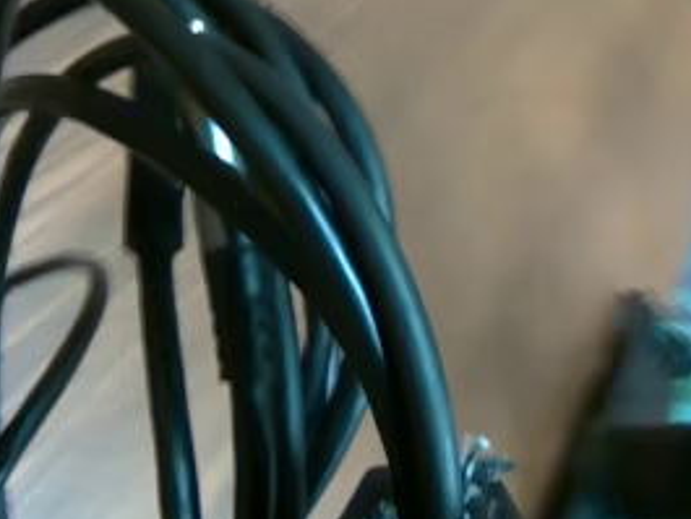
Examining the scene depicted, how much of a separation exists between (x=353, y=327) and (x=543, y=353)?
492mm

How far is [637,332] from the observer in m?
0.60

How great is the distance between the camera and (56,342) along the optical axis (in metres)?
0.35

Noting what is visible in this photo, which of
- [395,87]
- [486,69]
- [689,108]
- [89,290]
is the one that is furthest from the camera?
[689,108]

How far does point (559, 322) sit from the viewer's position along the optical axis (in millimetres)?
574

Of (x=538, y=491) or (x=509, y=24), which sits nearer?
(x=538, y=491)

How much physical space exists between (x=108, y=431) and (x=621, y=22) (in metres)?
0.57

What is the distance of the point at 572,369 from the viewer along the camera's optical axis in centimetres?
57.2

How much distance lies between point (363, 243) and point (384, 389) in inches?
0.57

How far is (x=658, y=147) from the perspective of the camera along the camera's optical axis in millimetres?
721

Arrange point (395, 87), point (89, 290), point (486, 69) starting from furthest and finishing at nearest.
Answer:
1. point (486, 69)
2. point (395, 87)
3. point (89, 290)

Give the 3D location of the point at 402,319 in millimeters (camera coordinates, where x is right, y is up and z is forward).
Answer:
(6, -6, 85)

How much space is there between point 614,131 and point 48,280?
0.48 m

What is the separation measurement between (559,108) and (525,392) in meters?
0.22

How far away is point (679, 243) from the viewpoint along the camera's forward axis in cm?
71.3

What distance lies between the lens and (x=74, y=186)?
0.37 m

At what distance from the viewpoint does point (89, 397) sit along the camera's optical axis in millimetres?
356

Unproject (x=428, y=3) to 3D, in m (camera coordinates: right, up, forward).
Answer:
(0.055, 0.168, 0.546)

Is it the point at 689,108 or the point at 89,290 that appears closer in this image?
the point at 89,290

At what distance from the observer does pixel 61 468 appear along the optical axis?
13.54 inches

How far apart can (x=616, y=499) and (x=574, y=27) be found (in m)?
0.37

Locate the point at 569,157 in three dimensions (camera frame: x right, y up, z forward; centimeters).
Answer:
(16.9, 7.7, 62.1)

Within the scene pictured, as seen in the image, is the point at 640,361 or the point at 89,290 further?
the point at 640,361
